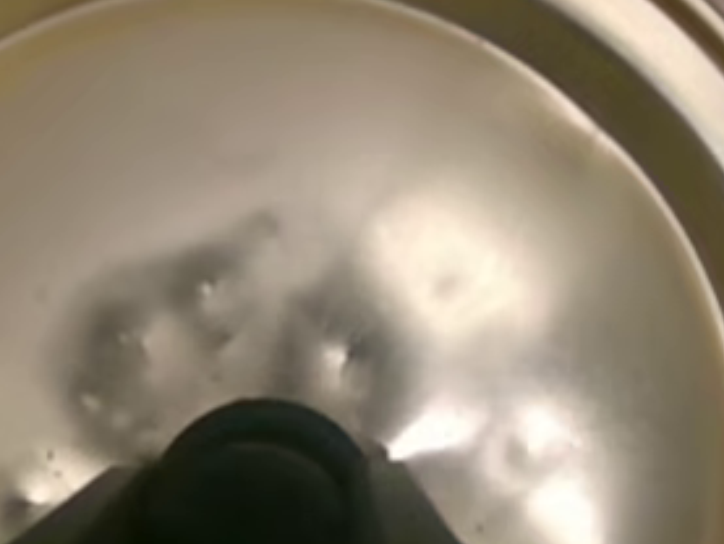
Query: does the surface at 14,273 exceed 2 inches in distance from the camera
Answer in JSON.
Result: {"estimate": true}
Query: does the surface at 466,85 exceed 2 inches in distance from the camera
Answer in JSON.
Result: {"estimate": true}
Query: does the surface at 53,105 exceed 3 inches in distance from the camera
Answer in JSON.
Result: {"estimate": true}
Query: does the surface at 571,241 exceed 4 inches in distance from the camera
Answer in JSON.
Result: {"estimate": true}
